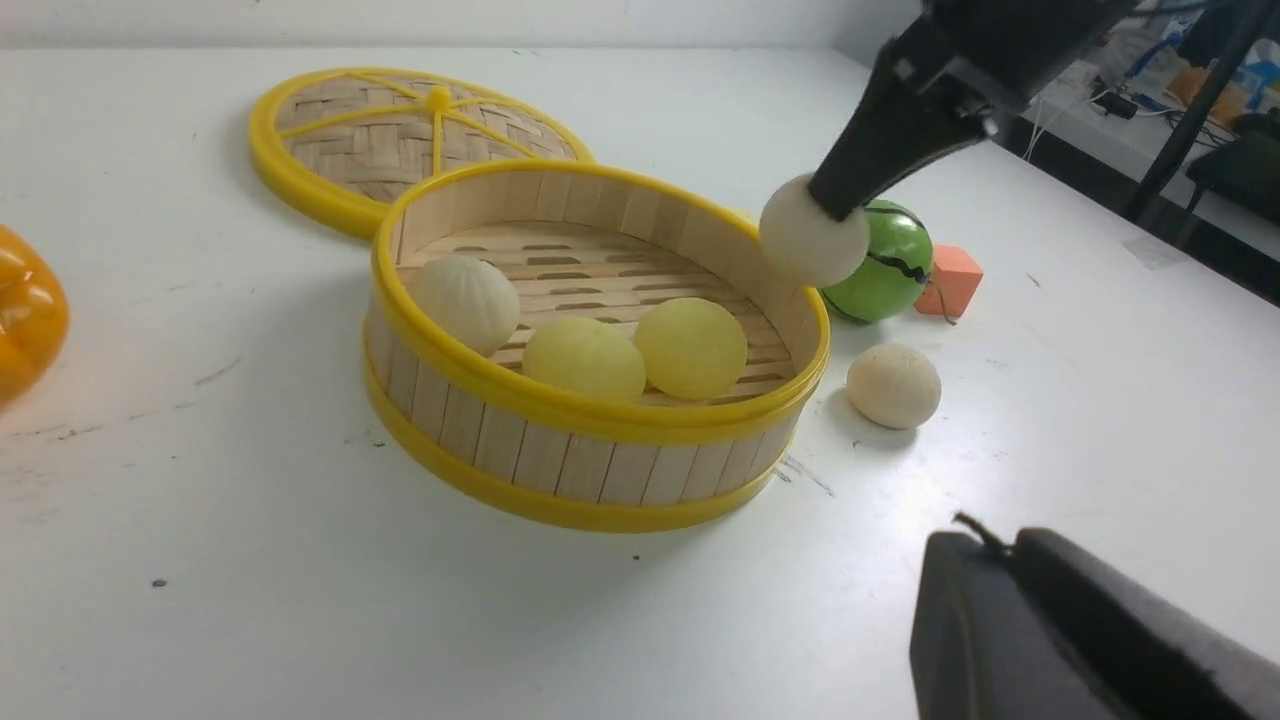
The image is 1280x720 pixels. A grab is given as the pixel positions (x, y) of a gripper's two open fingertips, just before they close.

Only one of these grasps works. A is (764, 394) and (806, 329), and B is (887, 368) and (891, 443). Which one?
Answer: B

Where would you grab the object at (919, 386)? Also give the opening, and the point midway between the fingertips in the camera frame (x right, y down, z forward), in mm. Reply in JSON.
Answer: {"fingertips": [[837, 359], [936, 445]], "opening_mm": 78, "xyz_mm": [134, 16, 507]}

